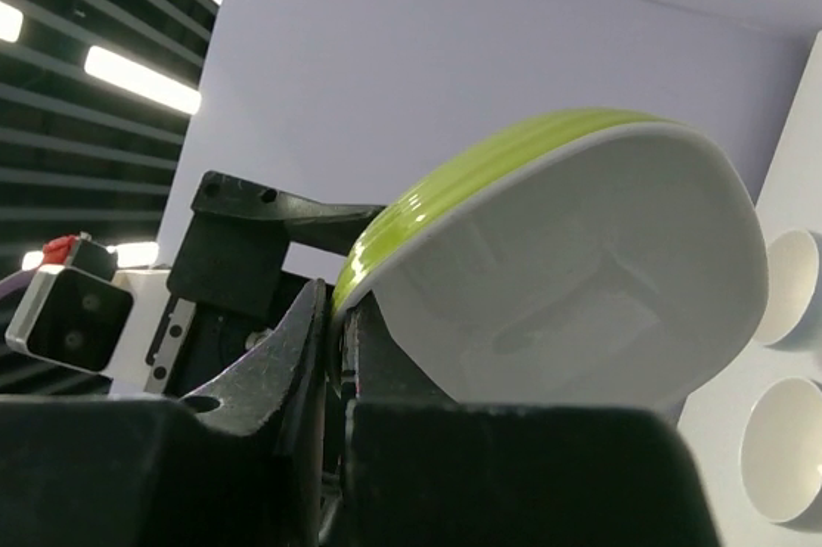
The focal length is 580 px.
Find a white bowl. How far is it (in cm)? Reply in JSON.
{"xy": [781, 451], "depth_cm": 49.1}
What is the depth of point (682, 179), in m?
0.142
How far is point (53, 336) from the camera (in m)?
0.255
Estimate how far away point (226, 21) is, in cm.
95.6
